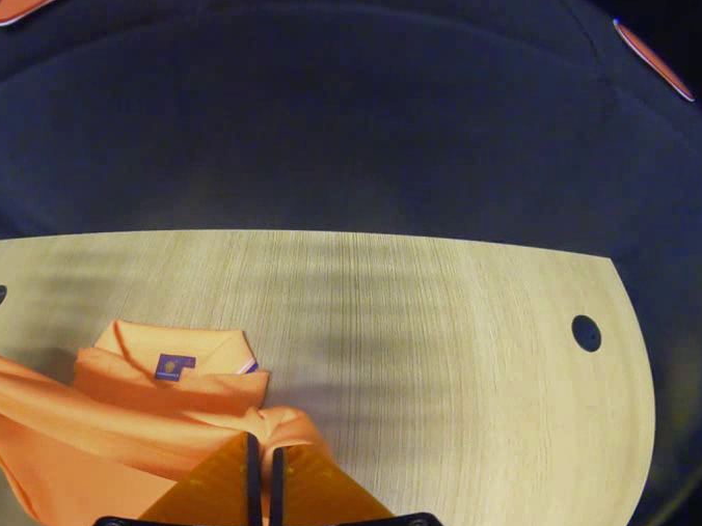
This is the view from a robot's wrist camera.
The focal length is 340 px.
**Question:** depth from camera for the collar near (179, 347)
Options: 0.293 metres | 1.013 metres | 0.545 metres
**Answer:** 0.293 metres

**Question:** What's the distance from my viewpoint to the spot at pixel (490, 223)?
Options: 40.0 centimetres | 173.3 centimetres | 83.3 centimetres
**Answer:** 40.0 centimetres

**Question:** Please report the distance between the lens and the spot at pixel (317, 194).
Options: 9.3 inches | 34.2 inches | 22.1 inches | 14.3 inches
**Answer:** 14.3 inches

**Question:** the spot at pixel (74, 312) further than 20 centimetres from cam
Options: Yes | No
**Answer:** Yes

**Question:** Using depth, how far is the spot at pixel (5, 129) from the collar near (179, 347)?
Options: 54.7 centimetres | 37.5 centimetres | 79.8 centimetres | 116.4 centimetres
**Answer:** 37.5 centimetres

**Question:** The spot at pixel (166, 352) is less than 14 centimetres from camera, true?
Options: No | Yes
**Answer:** No

